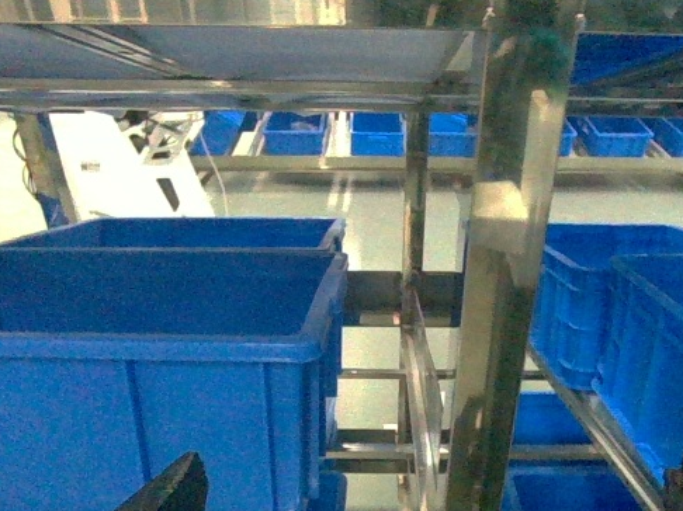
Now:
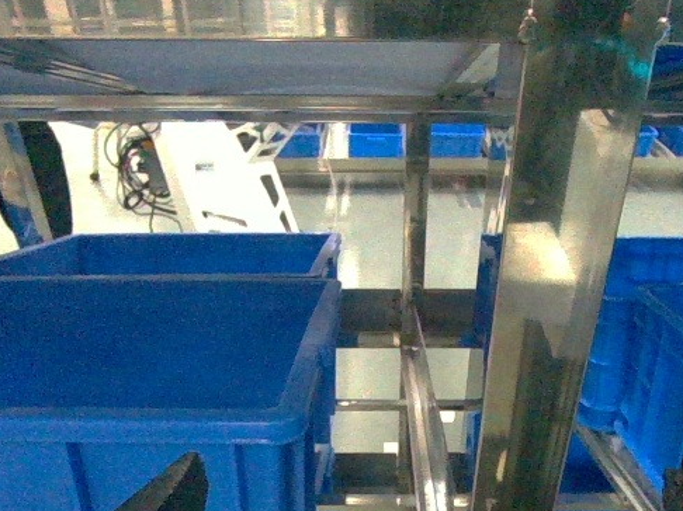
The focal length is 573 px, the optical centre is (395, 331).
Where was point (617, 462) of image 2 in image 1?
[595, 417]
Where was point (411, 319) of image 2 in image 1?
[410, 299]
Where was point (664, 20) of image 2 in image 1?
[580, 15]
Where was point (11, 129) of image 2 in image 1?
[43, 121]
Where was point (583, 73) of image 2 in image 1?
[528, 51]
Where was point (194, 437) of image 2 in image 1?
[231, 356]
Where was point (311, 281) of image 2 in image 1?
[320, 254]
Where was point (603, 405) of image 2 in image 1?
[583, 366]
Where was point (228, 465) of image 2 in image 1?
[257, 382]
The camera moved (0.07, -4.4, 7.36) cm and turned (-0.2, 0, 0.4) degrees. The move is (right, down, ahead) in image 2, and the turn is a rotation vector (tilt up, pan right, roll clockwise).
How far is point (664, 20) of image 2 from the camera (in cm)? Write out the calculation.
In image 1: (580, 15)
Lens distortion: small
Corrected for the turn = (580, 15) rotated by (0.2, 0, -0.4) degrees = (578, 11)
Disparity in x = 578 - 664 = -86 px
Pixels from centre = 578 - 395 = 183 px
Depth = (focal length · move right - pixels from centre · move ahead) / disparity = (573 · 0.07 - 183 · 7.36) / (-86) = (40.11 - 1346.88) / (-86) = -1306.77 / (-86) = 15.2 cm
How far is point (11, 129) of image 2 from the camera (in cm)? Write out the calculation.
In image 1: (43, 121)
Lens distortion: small
Corrected for the turn = (43, 121) rotated by (0.2, 0, -0.4) degrees = (41, 121)
Disparity in x = 41 - 11 = 30 px
Pixels from centre = 41 - 395 = -354 px
Depth = (focal length · move right - pixels from centre · move ahead) / disparity = (573 · 0.07 - (-354) · 7.36) / 30 = (40.11 - (-2605.44)) / 30 = 2645.55 / 30 = 88.2 cm
